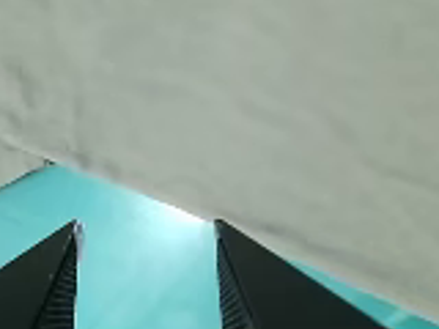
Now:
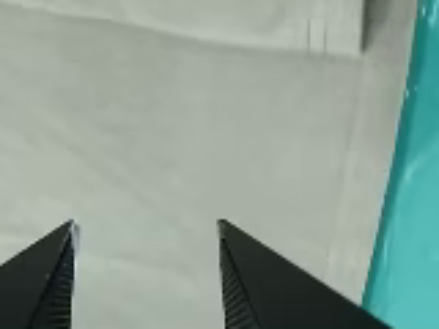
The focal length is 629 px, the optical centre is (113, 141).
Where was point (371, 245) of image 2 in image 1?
out of view
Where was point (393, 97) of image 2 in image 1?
out of view
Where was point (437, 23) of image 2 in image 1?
out of view
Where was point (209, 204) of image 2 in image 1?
hidden
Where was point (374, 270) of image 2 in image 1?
out of view
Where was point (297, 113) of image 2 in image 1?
out of view
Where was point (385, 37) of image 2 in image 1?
out of view
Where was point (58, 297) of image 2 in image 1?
on the gripper
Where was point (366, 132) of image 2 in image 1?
out of view
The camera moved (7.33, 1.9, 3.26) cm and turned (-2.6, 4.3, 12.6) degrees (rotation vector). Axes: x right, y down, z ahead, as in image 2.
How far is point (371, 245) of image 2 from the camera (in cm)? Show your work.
Same point in image 1: out of view, so can't triangulate
Estimated depth ≈ 28.8 cm
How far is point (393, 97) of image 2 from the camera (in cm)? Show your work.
Same point in image 1: out of view, so can't triangulate
Estimated depth ≈ 26.2 cm
